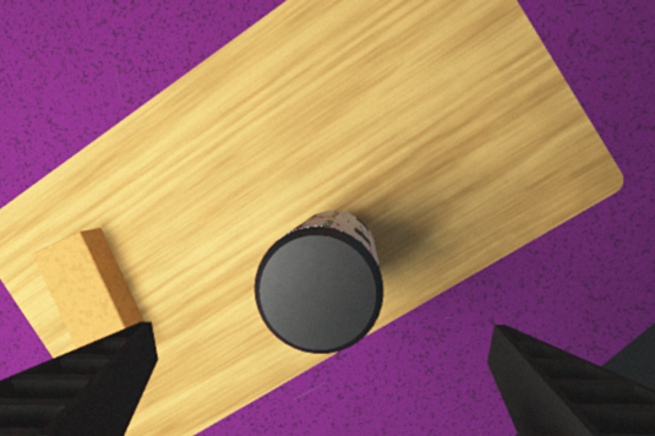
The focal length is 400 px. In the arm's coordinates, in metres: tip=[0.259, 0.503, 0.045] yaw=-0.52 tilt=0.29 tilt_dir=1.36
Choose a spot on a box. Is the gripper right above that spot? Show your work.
Box: at (87, 285)
Spot straight below the gripper: (336, 283)
Gap right in the image ≈ -0.202 m
Gap up in the image ≈ -0.033 m
Image right, in the arm's axes = (cos(yaw), sin(yaw)) = (cos(-0.52), sin(-0.52)) = (0.868, -0.497)
Image up, in the arm's axes = (-sin(yaw), cos(yaw)) = (0.497, 0.868)
Move = gap right · image right + gap up · image up = -0.202 · (0.868, -0.497) + (-0.033) · (0.497, 0.868) = (-0.192, 0.072) m
New position = tip + move = (0.259, 0.503) + (-0.192, 0.072) = (0.067, 0.575) m
Distance to move = √((-0.192)² + 0.072²) = 0.205 m
Lined up (within 0.02 m)? 0.205 ≥ 0.02, so no
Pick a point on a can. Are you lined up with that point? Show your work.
Can: at (321, 284)
Spot straight below the gripper: (336, 283)
Gap right in the image ≈ -0.008 m
Gap up in the image ≈ 0.000 m
Image right, in the arm's axes = (cos(yaw), sin(yaw)) = (cos(-0.52), sin(-0.52)) = (0.868, -0.497)
Image up, in the arm's axes = (-sin(yaw), cos(yaw)) = (0.497, 0.868)
Move = gap right · image right + gap up · image up = -0.008 · (0.868, -0.497) + 0.000 · (0.497, 0.868) = (-0.007, 0.004) m
New position = tip + move = (0.259, 0.503) + (-0.007, 0.004) = (0.252, 0.507) m
Distance to move = √((-0.007)² + 0.004²) = 0.008 m
Lined up (within 0.02 m)? 0.008 < 0.02, so yes
